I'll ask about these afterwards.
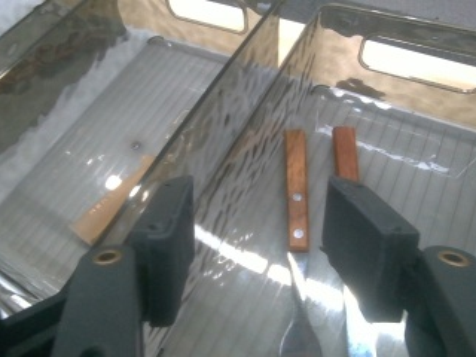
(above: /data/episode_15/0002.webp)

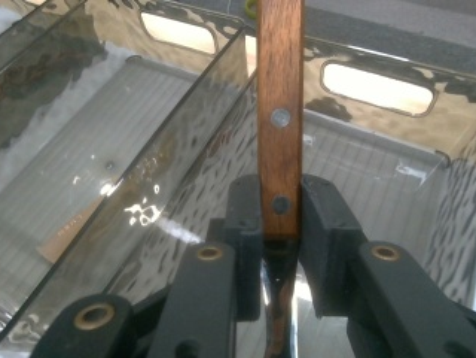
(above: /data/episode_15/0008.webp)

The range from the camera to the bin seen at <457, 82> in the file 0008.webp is 20.5 cm.
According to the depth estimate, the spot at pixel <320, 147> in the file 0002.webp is 26.0 cm from the camera.
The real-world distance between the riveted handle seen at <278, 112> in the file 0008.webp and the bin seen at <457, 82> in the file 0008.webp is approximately 18.7 cm.
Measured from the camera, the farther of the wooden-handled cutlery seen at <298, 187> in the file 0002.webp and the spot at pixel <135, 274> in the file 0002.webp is the wooden-handled cutlery seen at <298, 187> in the file 0002.webp.
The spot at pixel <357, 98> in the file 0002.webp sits 28.1 cm from the camera.
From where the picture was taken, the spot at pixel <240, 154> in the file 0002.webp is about 19.0 cm away.
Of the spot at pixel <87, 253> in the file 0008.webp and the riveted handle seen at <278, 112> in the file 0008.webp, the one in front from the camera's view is the riveted handle seen at <278, 112> in the file 0008.webp.
